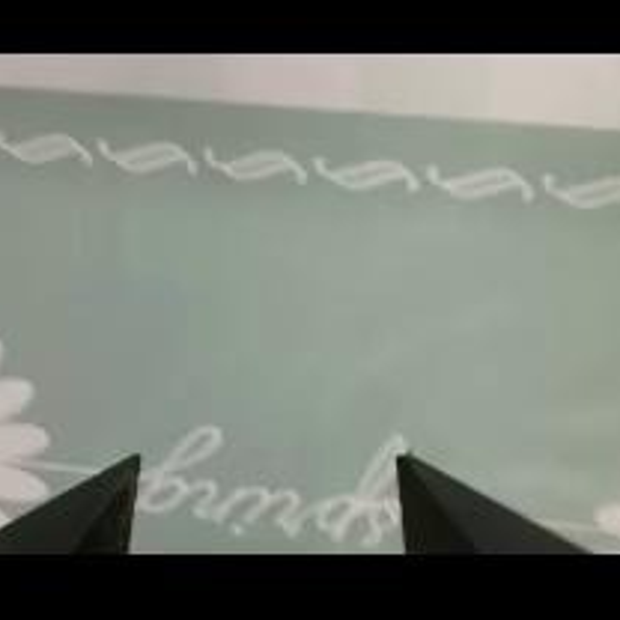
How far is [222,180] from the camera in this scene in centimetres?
22.8

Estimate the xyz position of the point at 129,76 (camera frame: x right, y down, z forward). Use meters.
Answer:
(-0.059, -0.076, 0.224)

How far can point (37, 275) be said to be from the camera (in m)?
0.24

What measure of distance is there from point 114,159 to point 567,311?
0.16 metres

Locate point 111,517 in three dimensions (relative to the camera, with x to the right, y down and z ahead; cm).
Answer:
(-4.8, 5.1, 16.3)

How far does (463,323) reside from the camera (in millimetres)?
233

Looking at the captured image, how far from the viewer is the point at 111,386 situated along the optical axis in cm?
24.3

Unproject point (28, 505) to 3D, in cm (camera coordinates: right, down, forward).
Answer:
(-10.8, 7.5, 25.4)

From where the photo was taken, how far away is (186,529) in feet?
0.83

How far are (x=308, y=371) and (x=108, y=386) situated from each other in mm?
73

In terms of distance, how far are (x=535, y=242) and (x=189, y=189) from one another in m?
0.11

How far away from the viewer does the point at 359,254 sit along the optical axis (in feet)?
0.76

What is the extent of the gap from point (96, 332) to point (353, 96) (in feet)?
0.39

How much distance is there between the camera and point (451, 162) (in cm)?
22.4

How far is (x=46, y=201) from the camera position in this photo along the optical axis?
232mm

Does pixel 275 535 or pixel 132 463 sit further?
pixel 275 535

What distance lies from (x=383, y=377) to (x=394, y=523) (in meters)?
0.06

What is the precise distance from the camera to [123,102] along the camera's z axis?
225 mm

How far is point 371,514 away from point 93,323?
0.400 ft
